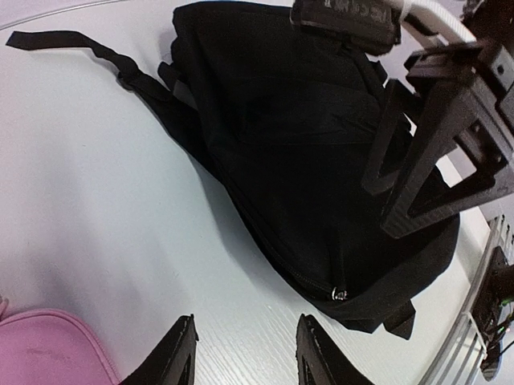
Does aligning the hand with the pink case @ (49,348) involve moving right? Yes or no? No.
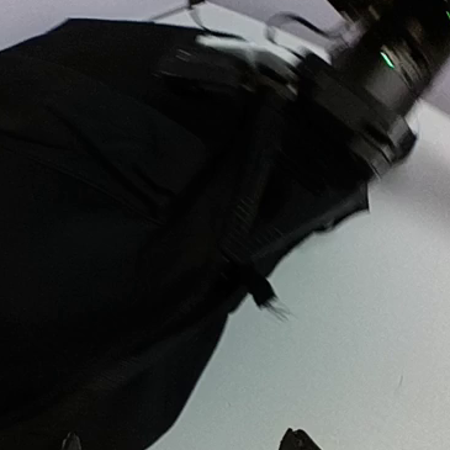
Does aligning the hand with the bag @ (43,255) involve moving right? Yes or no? No.
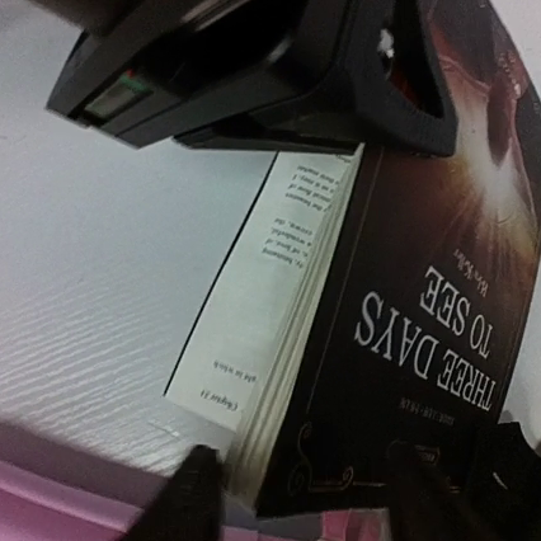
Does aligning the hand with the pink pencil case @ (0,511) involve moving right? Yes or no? No.
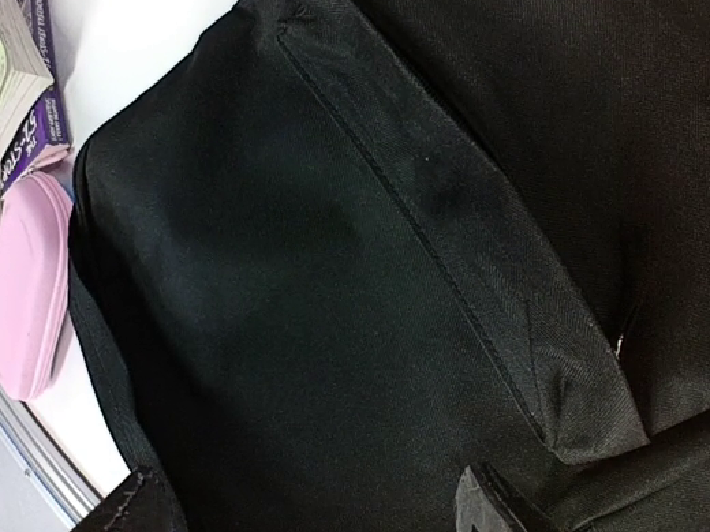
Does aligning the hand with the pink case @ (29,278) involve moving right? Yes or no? No.
